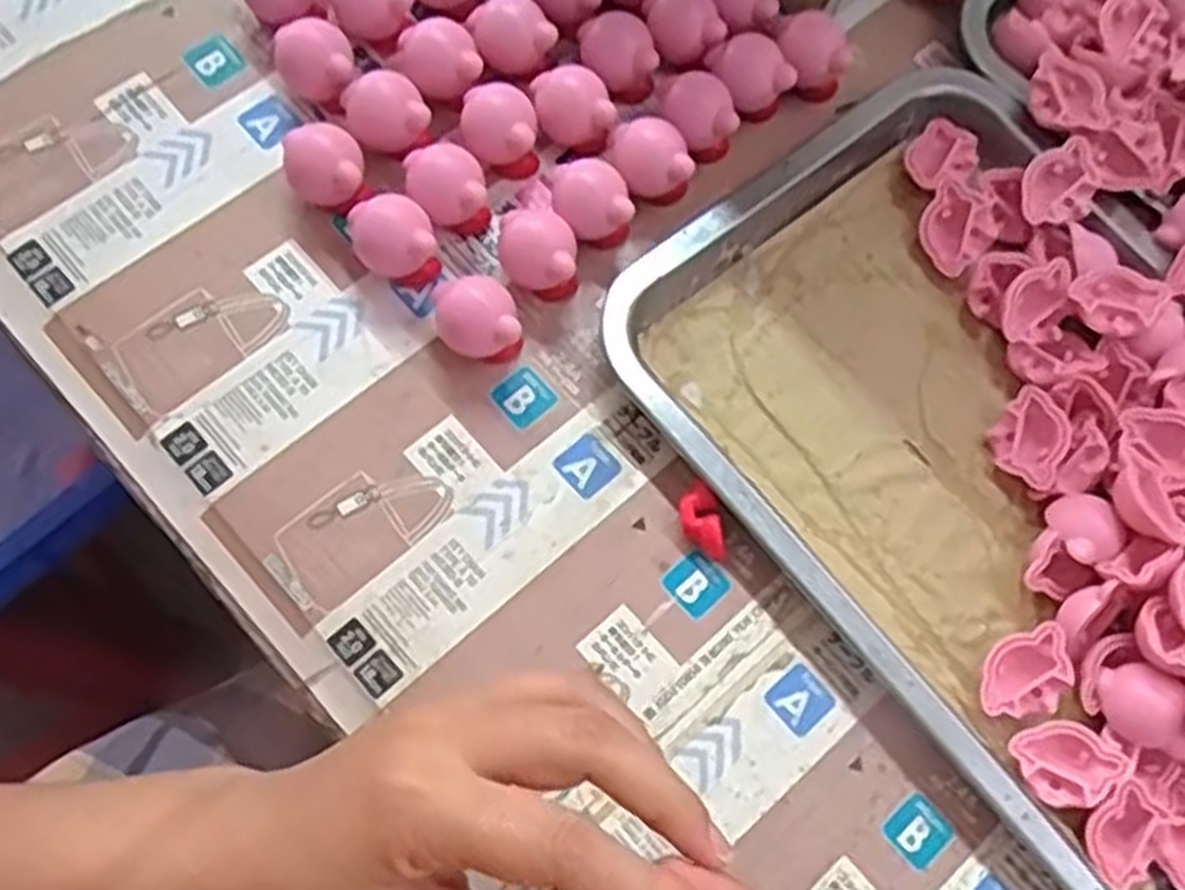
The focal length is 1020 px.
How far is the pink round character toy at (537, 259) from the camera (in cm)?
39.2
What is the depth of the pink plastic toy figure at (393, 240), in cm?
38.3
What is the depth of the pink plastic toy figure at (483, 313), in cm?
37.7
